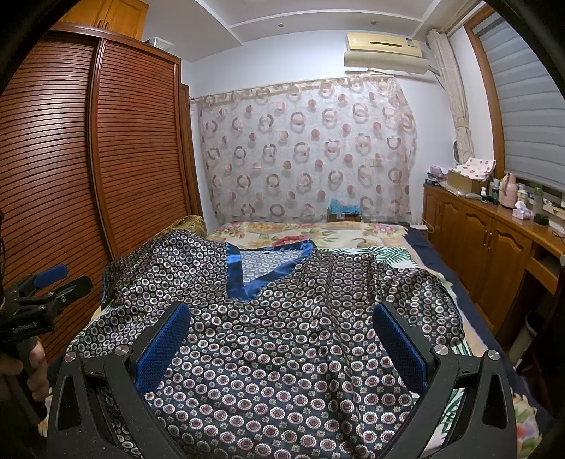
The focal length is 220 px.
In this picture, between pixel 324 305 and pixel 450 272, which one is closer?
pixel 324 305

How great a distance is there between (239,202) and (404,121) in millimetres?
1951

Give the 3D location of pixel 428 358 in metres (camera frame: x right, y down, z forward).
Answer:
(0.056, 0.045, 0.060)

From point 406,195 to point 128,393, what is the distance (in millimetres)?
2352

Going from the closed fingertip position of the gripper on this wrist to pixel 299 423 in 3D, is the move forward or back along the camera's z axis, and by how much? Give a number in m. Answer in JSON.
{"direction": "forward", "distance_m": 0.033}

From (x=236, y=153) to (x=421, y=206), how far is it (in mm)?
2030

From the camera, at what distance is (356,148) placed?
1924 millimetres

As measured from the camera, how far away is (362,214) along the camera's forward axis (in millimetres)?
2123

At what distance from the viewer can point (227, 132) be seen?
6.932 ft

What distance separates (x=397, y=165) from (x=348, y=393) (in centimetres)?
218.5

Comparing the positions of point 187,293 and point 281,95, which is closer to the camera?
point 187,293

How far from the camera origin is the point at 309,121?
1.926 meters

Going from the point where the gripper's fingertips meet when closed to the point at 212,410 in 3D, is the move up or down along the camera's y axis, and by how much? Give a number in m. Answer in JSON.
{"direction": "down", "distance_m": 0.149}

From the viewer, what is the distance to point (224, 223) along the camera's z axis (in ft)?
8.260

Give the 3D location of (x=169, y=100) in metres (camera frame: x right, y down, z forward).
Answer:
(-0.738, -0.914, 1.085)

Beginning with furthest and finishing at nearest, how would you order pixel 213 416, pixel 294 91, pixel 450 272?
pixel 294 91 → pixel 450 272 → pixel 213 416

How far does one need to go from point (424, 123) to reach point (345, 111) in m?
0.843

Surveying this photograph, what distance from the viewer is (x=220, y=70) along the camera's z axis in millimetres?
1855

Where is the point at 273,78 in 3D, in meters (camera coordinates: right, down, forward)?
(-0.086, -1.665, 1.808)

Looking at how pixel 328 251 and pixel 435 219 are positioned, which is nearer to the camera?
pixel 328 251

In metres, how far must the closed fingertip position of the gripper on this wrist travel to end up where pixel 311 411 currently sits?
0.151

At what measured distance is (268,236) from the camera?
145.7 centimetres

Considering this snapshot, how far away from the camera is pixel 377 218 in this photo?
2.089 metres

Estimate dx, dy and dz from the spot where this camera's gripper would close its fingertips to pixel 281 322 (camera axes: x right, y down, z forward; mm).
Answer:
(-1, 90, 193)

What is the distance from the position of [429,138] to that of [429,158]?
0.206 m

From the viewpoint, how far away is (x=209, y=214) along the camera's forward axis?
249.7 cm

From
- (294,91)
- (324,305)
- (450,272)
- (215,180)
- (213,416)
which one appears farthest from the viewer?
(215,180)
